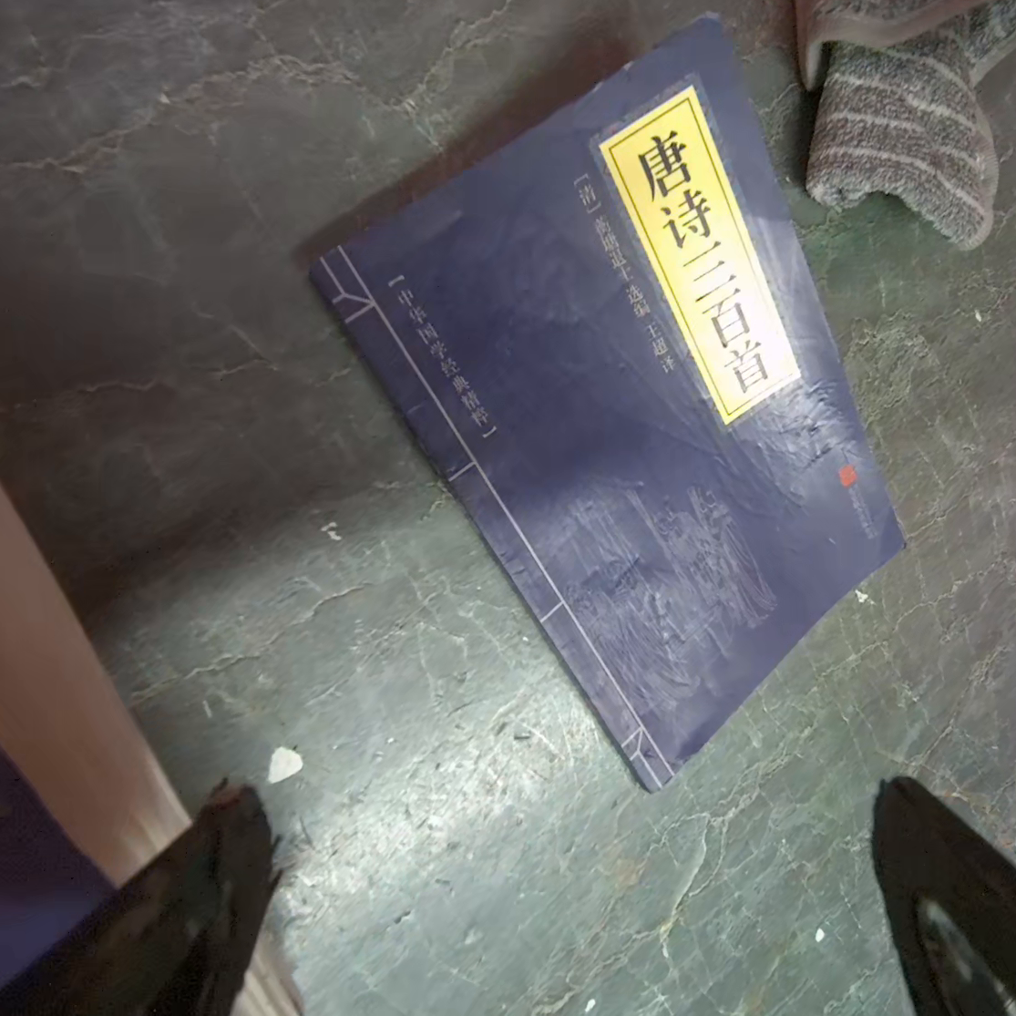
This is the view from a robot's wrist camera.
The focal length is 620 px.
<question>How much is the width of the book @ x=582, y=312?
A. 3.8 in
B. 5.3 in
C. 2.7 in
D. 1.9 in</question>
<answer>B</answer>
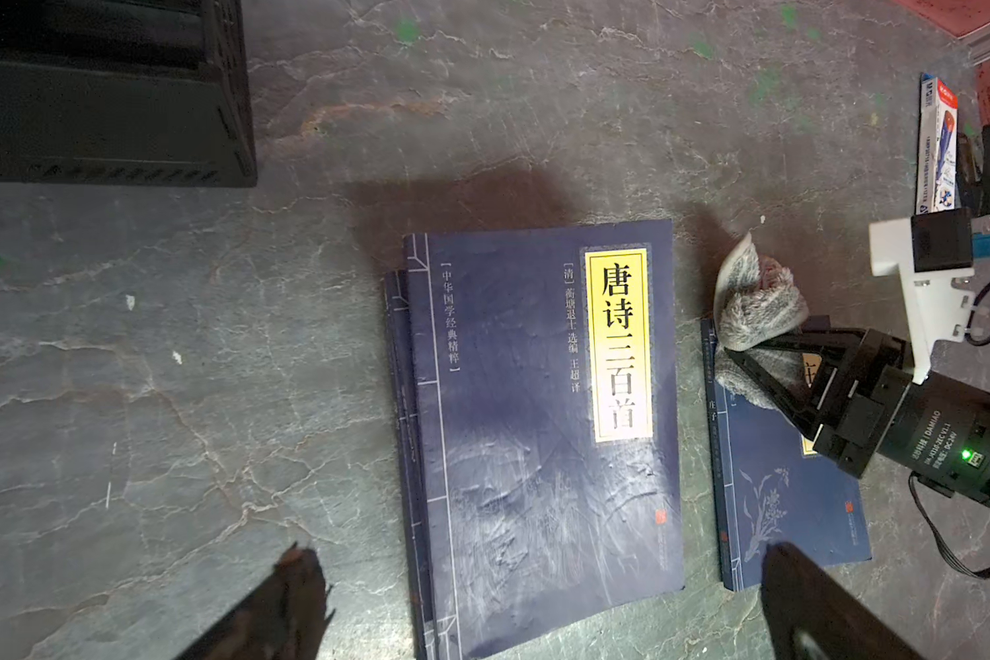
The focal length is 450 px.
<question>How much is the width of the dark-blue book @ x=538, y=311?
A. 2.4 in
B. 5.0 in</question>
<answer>B</answer>
